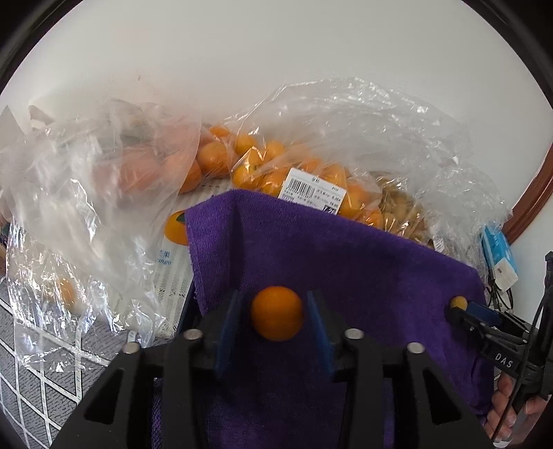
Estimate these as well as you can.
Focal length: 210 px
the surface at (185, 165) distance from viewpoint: 146 millimetres
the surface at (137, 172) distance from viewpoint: 129 millimetres
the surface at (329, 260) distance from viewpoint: 171 millimetres
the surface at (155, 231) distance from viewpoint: 126 millimetres
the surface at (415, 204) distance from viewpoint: 210 millimetres
